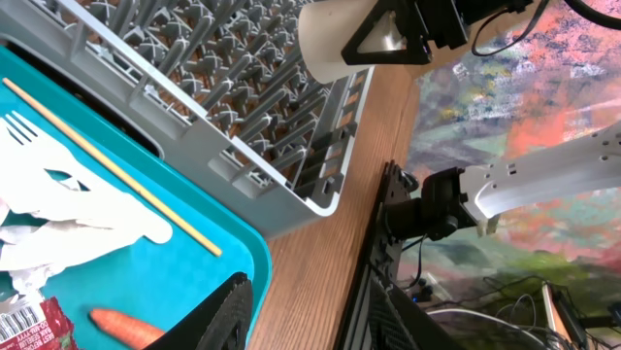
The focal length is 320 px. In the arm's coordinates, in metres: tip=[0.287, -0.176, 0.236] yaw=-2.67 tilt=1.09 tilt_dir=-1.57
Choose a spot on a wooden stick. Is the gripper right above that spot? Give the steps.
Wooden stick: pixel (76, 137)
Spot straight below the gripper: (117, 310)
Error right in the picture ≈ -0.067 m
Error up in the picture ≈ 0.139 m
Picture right, in the arm's axes = (cos(yaw), sin(yaw)) = (cos(-2.67), sin(-2.67)) = (-0.891, -0.454)
Picture up, in the arm's axes = (-sin(yaw), cos(yaw)) = (0.454, -0.891)
Move = error right × picture right + error up × picture up = -0.067 × (-0.891, -0.454) + 0.139 × (0.454, -0.891) = (0.123, -0.093) m
Target = tip + move = (0.287, -0.176) + (0.123, -0.093) = (0.410, -0.269) m
Length of the move = √(0.123² + (-0.093)²) = 0.154 m
Lined up (within 0.02 m)? 0.154 ≥ 0.02, so no
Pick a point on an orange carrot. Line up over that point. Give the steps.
Orange carrot: pixel (132, 332)
Spot straight below the gripper: (117, 310)
Error right in the picture ≈ 0.014 m
Error up in the picture ≈ -0.015 m
Picture right, in the arm's axes = (cos(yaw), sin(yaw)) = (cos(-2.67), sin(-2.67)) = (-0.891, -0.454)
Picture up, in the arm's axes = (-sin(yaw), cos(yaw)) = (0.454, -0.891)
Move = error right × picture right + error up × picture up = 0.014 × (-0.891, -0.454) + (-0.015) × (0.454, -0.891) = (-0.019, 0.007) m
Target = tip + move = (0.287, -0.176) + (-0.019, 0.007) = (0.268, -0.169) m
Length of the move = √((-0.019)² + 0.007²) = 0.02025 m
Already lined up (within 0.02 m)? 0.02025 ≥ 0.02, so no
